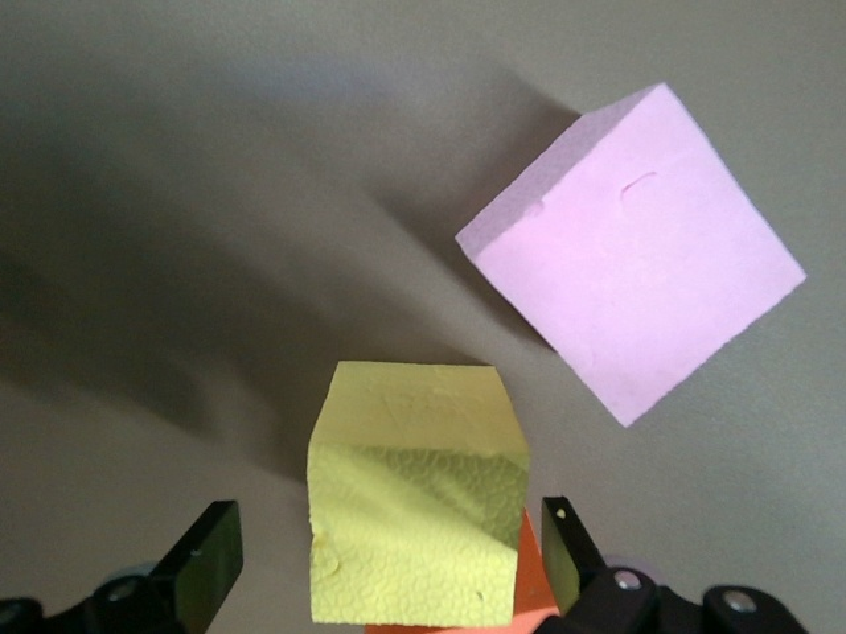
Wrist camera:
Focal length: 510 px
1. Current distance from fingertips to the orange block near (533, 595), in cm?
5.3
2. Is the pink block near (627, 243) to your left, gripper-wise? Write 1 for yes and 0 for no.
0
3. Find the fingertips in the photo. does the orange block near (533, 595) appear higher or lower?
lower
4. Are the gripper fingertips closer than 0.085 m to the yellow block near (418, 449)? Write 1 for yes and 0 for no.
1
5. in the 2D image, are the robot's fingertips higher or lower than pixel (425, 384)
lower
